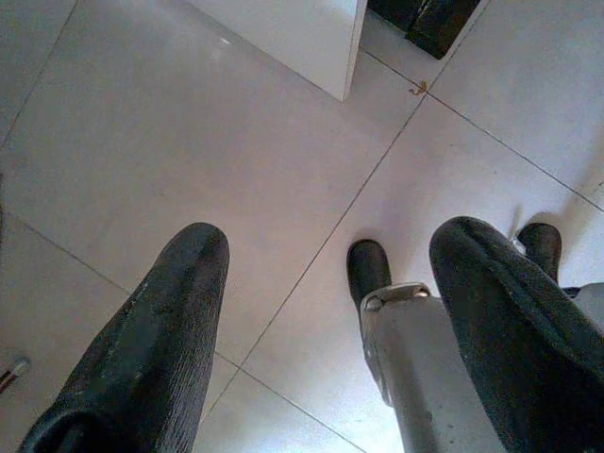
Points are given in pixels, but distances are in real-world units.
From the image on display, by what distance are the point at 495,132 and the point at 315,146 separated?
0.282 m

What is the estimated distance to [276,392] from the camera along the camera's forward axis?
65.7 centimetres

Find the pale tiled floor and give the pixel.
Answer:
(190,142)

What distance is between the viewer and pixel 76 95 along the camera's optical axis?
645mm

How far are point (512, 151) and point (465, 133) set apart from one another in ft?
0.260

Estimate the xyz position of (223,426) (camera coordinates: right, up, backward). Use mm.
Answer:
(-144, -353, -672)

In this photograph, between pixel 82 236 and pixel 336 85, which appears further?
pixel 82 236

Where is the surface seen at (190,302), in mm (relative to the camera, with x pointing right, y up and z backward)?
(-21, -14, -69)

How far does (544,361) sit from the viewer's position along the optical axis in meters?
0.062

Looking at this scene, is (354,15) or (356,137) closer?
(354,15)

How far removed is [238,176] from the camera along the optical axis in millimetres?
627

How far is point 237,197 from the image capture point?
2.068 ft

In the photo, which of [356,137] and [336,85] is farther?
[356,137]

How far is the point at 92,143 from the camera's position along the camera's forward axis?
64.6cm

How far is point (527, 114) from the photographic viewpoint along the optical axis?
0.592m

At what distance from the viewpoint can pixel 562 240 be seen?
607mm

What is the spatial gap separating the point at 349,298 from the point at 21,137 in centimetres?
62.8

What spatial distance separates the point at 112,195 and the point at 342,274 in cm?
40.8
